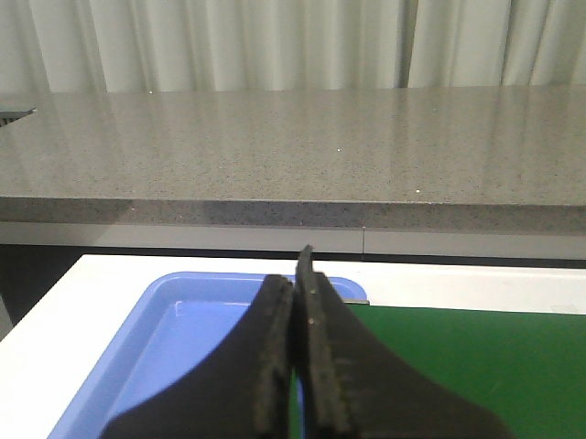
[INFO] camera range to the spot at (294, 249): 63.9 centimeters
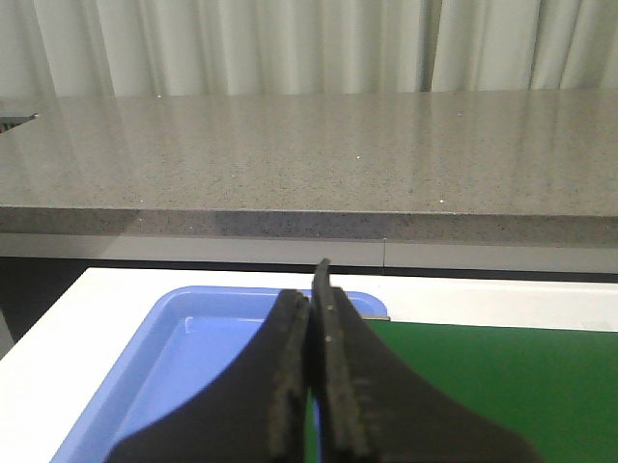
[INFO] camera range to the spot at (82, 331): 54.6 centimeters
